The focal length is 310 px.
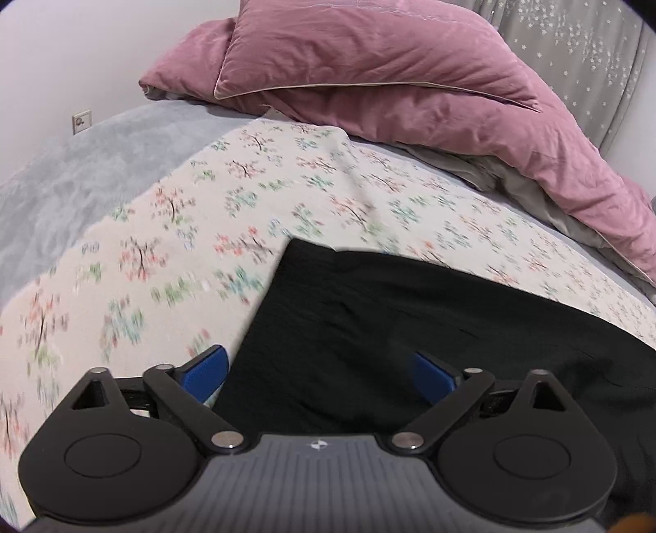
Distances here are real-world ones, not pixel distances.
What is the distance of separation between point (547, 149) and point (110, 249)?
0.744 metres

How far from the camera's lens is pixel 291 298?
0.268m

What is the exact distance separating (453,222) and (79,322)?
18.94 inches

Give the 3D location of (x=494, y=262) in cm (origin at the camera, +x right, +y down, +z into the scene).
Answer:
(24.2, -2.3, 37.4)

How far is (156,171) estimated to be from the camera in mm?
367

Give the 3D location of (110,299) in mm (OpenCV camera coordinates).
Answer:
(-194, 19, 231)

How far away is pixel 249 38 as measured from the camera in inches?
18.63

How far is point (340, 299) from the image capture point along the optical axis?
0.892 feet

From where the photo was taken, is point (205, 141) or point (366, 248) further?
point (205, 141)

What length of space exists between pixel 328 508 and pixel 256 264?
0.866 feet

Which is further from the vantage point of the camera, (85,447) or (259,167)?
(259,167)

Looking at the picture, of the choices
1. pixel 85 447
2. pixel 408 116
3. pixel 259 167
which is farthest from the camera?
pixel 408 116

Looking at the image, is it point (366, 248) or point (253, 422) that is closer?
point (253, 422)

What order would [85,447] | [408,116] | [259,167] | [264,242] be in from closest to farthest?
[85,447] → [264,242] → [259,167] → [408,116]

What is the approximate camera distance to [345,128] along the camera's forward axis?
1.815ft

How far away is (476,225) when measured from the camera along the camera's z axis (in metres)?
0.431

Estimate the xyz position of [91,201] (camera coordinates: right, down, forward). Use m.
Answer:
(-0.300, -0.102, 0.305)

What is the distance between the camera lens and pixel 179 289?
0.838 ft

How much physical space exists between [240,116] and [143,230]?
36.9 cm

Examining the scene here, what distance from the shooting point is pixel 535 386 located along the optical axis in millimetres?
75

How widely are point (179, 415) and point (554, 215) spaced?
28.23 inches

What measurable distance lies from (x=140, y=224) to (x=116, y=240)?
34 millimetres

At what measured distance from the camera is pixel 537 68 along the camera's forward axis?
1.259 metres
